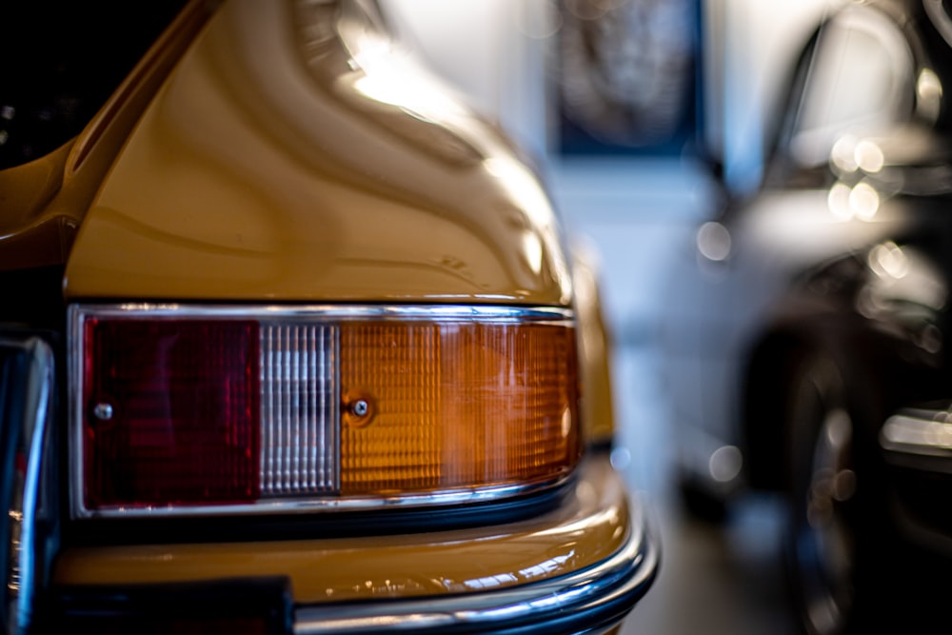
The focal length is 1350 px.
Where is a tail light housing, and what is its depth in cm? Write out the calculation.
Location: (317, 407)
Opposite edges: (73, 415), (576, 400)
Apparent size = √((576 − 73)² + (415 − 400)²) = 503 px
Actual size ≈ 26.5 cm
Distance from the camera = focal length × actual size / apparent size = 1350 × 26.5 / 503 = 71.1 cm
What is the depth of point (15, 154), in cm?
77.2
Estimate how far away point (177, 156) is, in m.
0.72
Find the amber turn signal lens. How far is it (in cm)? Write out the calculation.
Location: (456, 405)
Opposite edges: (344, 412), (576, 395)
Apparent size = √((576 − 344)² + (412 − 395)²) = 233 px
Actual size ≈ 12.7 cm
Distance from the camera = focal length × actual size / apparent size = 1350 × 12.7 / 233 = 73.6 cm
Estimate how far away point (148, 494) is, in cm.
70.2
